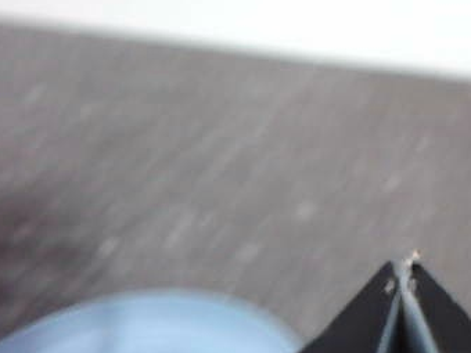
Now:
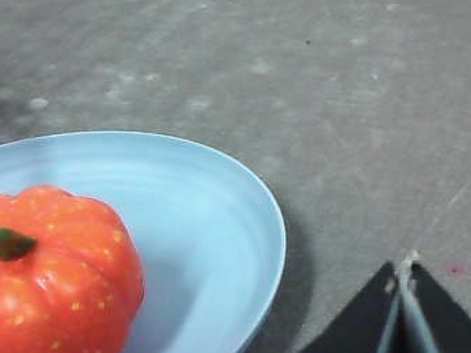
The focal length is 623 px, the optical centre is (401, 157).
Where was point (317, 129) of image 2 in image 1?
[353, 283]
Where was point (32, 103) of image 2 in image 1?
[102, 247]
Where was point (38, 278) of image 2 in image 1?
out of view
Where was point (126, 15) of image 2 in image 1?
[187, 148]
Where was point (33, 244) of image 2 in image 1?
out of view
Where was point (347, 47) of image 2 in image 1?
[382, 190]
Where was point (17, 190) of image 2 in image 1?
[93, 347]
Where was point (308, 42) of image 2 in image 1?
[347, 182]
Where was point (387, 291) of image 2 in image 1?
on the gripper
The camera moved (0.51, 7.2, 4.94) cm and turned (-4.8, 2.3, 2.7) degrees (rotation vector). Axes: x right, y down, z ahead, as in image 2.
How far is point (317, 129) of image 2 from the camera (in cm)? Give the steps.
In image 1: (353, 283)
Lens distortion: small
With the camera's turn undone = (353, 283) rotated by (4.8, -2.3, -2.7) degrees = (333, 233)
Parallax in y = 233 - 129 = 104 px
Pixels from centre = 233 - 157 = 76 px
Depth = (focal length × move down - pixels from centre × move ahead) / parallax = (623 × 7.2 - 76 × 4.94) / 104 = (4485.6 - 375.44) / 104 = 4110.16 / 104 = 39.5 cm
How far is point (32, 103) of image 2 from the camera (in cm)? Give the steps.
In image 1: (102, 247)
Lens distortion: small
With the camera's turn undone = (102, 247) rotated by (4.8, -2.3, -2.7) degrees = (77, 210)
Parallax in y = 210 - 103 = 107 px
Pixels from centre = 210 - 157 = 53 px
Depth = (focal length × move down - pixels from centre × move ahead) / parallax = (623 × 7.2 - 53 × 4.94) / 107 = (4485.6 - 261.82) / 107 = 4223.78 / 107 = 39.5 cm
